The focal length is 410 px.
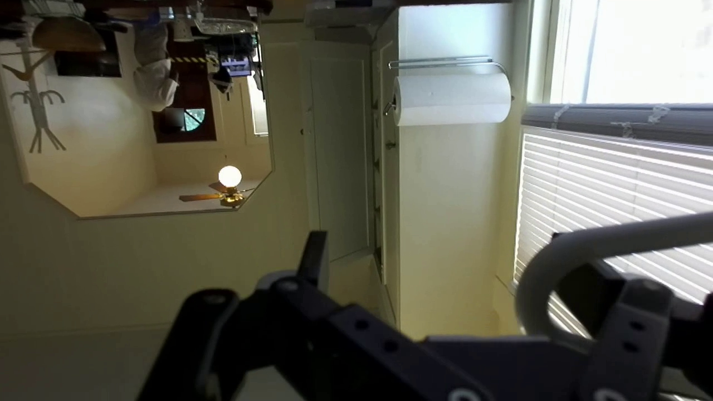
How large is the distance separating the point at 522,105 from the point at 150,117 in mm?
4686

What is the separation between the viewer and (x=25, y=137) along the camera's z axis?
2.246 meters

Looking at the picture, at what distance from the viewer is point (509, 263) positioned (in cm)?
125.3

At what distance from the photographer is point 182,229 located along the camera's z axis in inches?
87.56

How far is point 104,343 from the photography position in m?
2.300

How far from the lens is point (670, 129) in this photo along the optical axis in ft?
2.066

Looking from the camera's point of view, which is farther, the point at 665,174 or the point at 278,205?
the point at 278,205

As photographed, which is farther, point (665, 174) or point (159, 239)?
point (159, 239)

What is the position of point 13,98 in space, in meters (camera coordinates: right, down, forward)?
(-1.836, -0.547, 2.169)

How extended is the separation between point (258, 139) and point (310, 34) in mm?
2890

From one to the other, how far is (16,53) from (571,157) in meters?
2.873

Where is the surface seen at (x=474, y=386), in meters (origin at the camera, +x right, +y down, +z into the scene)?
(0.020, 0.033, 0.072)

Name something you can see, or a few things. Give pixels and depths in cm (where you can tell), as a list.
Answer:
- paper roll (453,99): 106.6 cm
- hanger (532,290)

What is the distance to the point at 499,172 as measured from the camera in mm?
1234

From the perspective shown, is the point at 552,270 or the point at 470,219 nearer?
the point at 552,270

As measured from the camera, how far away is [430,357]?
0.259 ft

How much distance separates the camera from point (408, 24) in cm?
113.6

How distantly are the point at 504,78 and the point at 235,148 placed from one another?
4080mm
